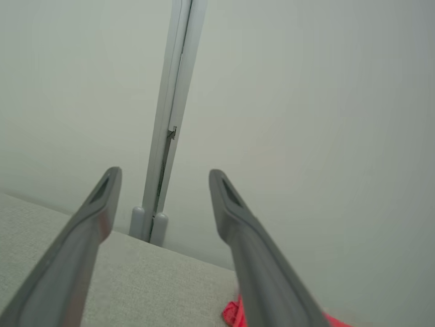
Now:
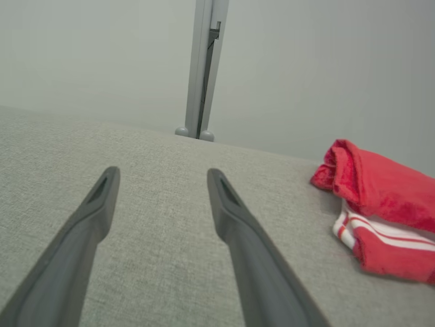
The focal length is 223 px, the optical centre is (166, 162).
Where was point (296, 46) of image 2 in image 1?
[238, 156]
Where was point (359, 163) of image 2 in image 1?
hidden
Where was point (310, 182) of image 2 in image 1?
[222, 315]
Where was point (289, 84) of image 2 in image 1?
[233, 184]
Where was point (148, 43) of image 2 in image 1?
[113, 133]
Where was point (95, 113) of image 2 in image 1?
[58, 181]
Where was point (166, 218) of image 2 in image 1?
out of view
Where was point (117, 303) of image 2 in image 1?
out of view
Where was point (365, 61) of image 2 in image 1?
[295, 175]
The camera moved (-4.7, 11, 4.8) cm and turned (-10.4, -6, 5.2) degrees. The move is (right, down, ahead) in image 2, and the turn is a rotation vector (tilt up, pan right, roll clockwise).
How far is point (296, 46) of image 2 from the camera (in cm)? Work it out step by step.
Match in image 1: (238, 156)
Lens distortion: small
Without the rotation = (238, 156) rotated by (10.4, 6, -5.2) degrees = (264, 106)
Disparity in y = 106 - 46 = 60 px
Pixels from centre = 106 - 162 = -56 px
Depth = (focal length × move down - pixels from centre × move ahead) / disparity = (223 × 11 - (-56) × 4.8) / 60 = (2453 - (-268.8)) / 60 = 2721.8 / 60 = 45.4 cm
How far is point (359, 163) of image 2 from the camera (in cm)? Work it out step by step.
Match in image 1: hidden, so can't triangulate
Depth by eye ≈ 21.2 cm
